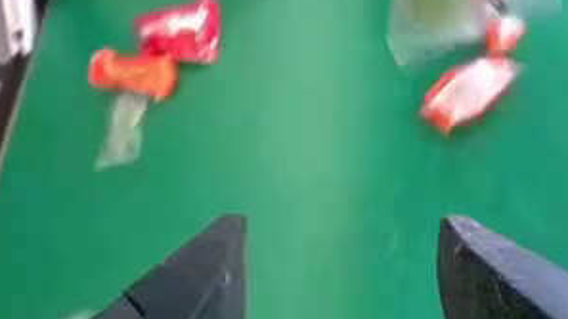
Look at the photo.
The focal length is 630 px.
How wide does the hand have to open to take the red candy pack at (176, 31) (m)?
~0.072 metres.
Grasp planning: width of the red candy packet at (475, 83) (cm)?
~3.9 centimetres.
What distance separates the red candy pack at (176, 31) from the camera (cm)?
~53.6 centimetres.
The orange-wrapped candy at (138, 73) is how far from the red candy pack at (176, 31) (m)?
~0.053 metres.
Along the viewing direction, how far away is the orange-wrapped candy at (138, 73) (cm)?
~51.2 centimetres.
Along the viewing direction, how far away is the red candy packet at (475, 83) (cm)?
~46.2 centimetres.
